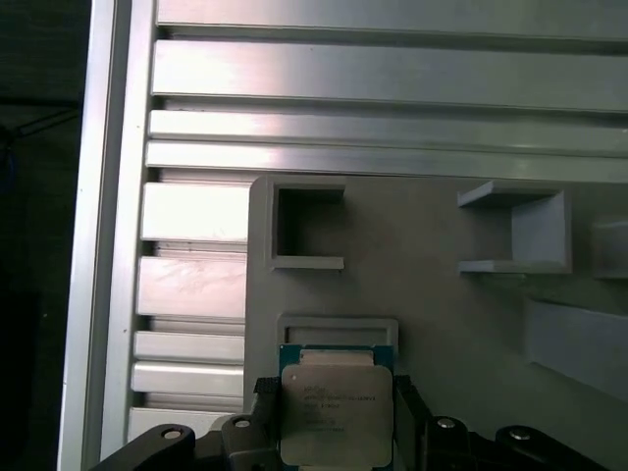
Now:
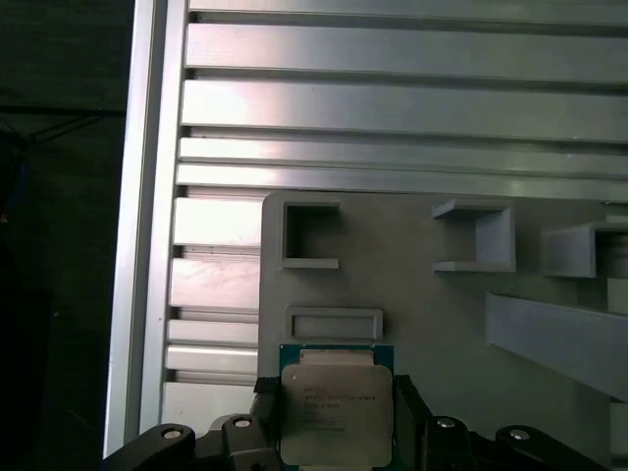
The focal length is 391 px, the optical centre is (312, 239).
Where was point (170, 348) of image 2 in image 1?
[137, 366]
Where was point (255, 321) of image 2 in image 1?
[241, 332]
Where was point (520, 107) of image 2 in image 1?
[564, 72]
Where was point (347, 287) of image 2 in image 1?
[354, 292]
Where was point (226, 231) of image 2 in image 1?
[205, 223]
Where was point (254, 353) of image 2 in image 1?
[239, 372]
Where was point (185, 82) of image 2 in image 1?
[157, 43]
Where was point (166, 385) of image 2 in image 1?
[132, 410]
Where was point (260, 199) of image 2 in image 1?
[247, 184]
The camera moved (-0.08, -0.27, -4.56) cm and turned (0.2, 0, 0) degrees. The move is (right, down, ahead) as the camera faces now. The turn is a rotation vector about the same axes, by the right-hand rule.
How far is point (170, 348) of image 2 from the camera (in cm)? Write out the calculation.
In image 1: (137, 366)
Lens distortion: small
Corrected for the turn = (137, 366) rotated by (-0.2, 0, 0) degrees = (137, 368)
Shift in x = 137 − 170 = -33 px
Pixels from centre = 137 − 312 = -175 px
Depth = (focal length × move right − pixels from centre × move ahead) ÷ shift = (391 × (-0.08) − (-175) × (-4.56)) ÷ (-33) = (-31.28 − 798) ÷ (-33) = -829.28 ÷ (-33) = 25.1 cm
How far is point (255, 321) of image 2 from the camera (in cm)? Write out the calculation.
In image 1: (241, 332)
Lens distortion: small
Corrected for the turn = (241, 332) rotated by (-0.2, 0, 0) degrees = (241, 333)
Shift in x = 241 − 255 = -14 px
Pixels from centre = 241 − 312 = -71 px
Depth = (focal length × move right − pixels from centre × move ahead) ÷ shift = (391 × (-0.08) − (-71) × (-4.56)) ÷ (-14) = (-31.28 − 323.76) ÷ (-14) = -355.04 ÷ (-14) = 25.4 cm
